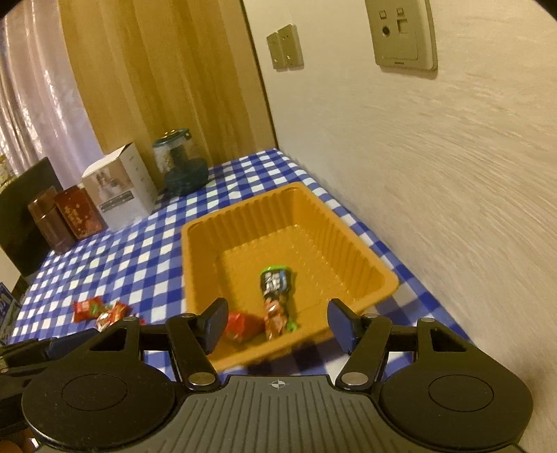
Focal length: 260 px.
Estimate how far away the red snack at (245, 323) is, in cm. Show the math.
Physical size ≈ 3.2 cm
Opposite edges: (241, 342), (248, 313)
Size in pixels = √((248 - 241)² + (342 - 313)²) = 30 px
Depth = focal length · physical size / size in pixels = 260 · 3.2 / 30 = 27.7 cm
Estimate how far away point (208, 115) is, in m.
0.665
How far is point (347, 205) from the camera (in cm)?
46.0
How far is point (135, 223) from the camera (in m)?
0.622
